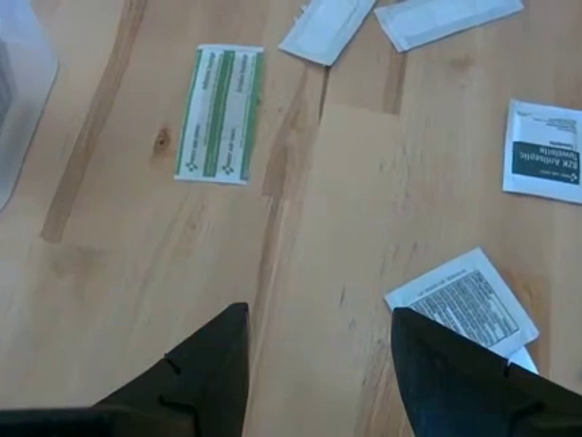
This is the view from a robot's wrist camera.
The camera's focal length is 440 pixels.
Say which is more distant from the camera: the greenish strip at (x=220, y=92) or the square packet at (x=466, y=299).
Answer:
the greenish strip
